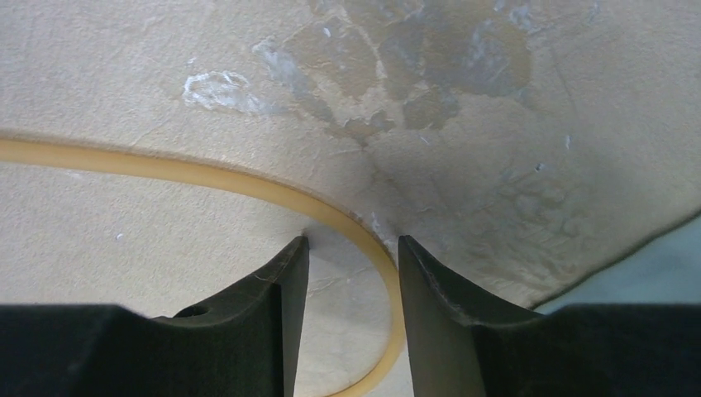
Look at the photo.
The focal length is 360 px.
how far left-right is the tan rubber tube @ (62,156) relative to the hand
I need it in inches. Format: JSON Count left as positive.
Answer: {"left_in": 4.0}
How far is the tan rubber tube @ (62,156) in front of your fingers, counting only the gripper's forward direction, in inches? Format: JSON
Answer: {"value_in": 0.4}
